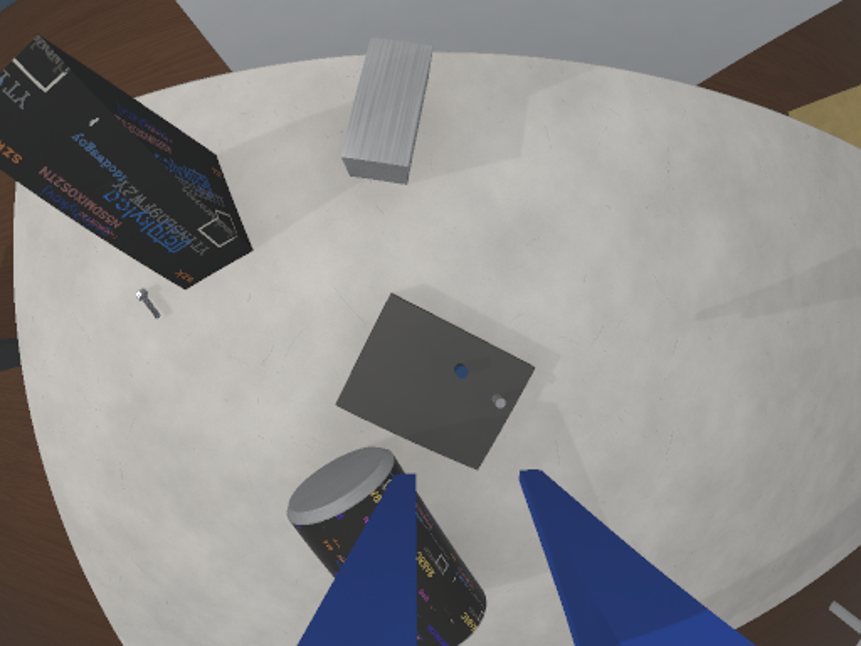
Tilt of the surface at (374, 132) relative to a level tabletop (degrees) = 0
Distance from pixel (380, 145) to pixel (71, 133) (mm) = 137
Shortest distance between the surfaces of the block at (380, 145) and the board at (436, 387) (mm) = 61
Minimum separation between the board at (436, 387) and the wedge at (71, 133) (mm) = 82
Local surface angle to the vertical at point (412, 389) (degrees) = 90
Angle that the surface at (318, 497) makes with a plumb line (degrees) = 0
